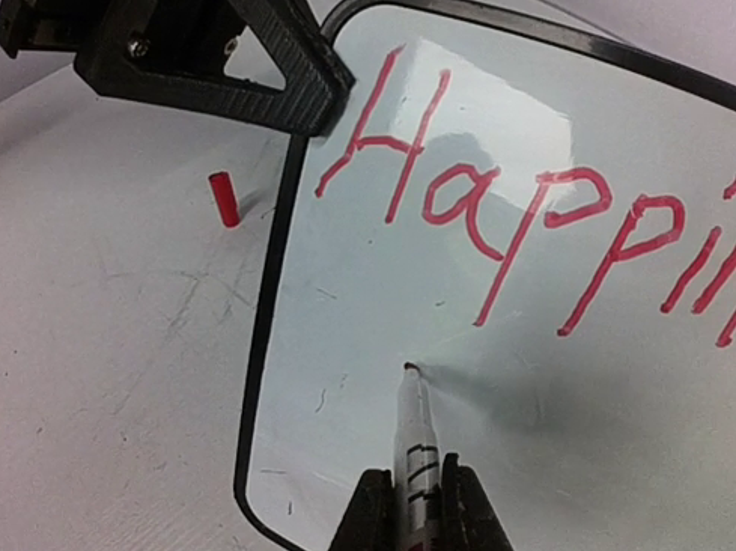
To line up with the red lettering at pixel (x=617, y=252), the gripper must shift right.
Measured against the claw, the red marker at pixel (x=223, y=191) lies left.
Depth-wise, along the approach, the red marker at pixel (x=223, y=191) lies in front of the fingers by 9 inches.
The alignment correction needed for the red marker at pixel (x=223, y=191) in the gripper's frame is 5 inches to the left and 1 inch down.
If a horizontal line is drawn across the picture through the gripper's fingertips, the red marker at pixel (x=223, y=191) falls above it.
